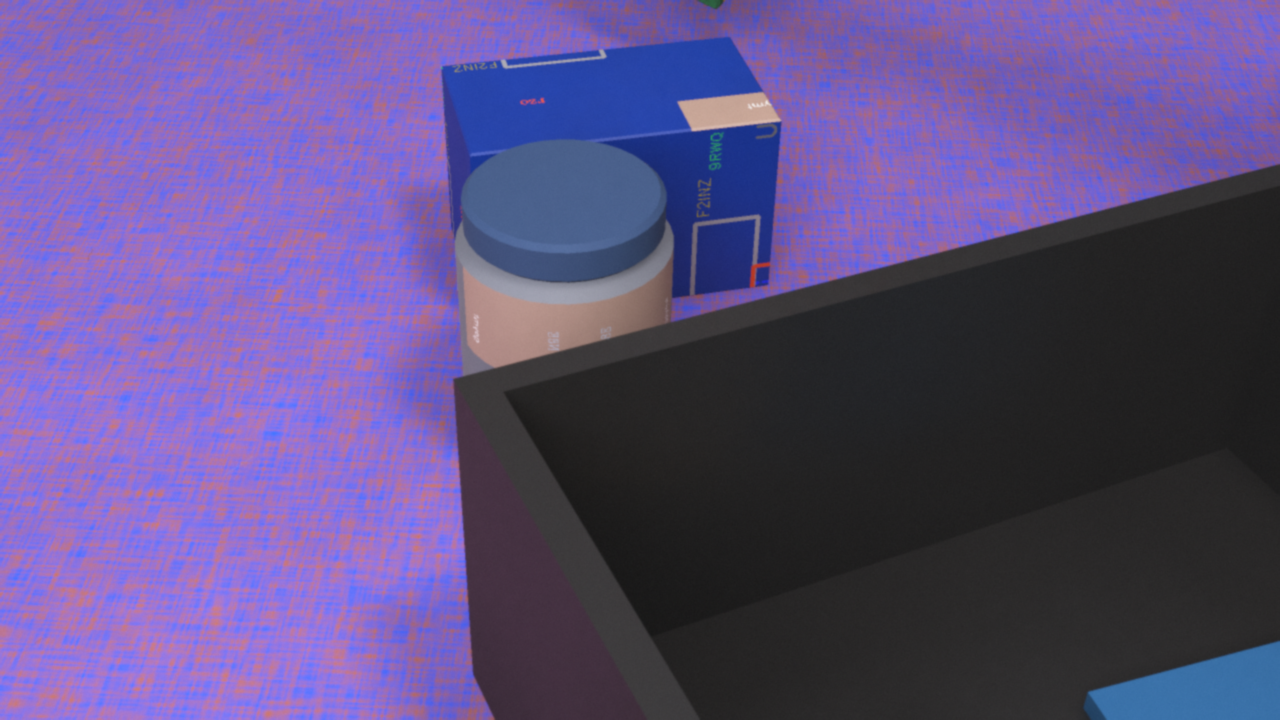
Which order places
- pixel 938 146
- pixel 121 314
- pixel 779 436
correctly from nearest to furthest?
pixel 779 436
pixel 121 314
pixel 938 146

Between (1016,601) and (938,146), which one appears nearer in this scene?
(1016,601)

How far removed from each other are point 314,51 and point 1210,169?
0.440m

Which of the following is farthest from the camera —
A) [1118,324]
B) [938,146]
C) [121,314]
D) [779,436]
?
[938,146]

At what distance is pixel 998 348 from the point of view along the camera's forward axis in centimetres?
52.2

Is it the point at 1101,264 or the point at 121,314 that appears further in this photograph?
the point at 121,314

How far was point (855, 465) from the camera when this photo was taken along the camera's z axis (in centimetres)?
52.6

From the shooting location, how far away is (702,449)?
49.2 centimetres

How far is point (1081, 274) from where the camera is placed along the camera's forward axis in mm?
518

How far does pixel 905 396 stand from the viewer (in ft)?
1.695

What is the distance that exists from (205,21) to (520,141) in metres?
0.316

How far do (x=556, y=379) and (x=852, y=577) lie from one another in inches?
6.14

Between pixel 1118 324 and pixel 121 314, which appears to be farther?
pixel 121 314

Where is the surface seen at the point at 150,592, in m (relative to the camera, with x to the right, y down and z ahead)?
(-0.162, 0.077, 0.549)

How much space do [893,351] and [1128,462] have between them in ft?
0.446

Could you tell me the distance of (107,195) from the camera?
0.735 metres

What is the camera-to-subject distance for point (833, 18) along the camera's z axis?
2.891 feet

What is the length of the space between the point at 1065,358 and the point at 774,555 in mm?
114

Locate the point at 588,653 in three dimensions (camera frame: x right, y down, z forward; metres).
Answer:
(-0.012, 0.069, 0.390)

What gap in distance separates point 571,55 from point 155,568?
0.265m

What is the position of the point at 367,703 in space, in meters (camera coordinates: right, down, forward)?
(-0.084, 0.106, 0.514)

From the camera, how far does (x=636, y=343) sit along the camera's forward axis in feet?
1.518

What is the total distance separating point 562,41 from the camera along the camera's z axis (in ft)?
2.807
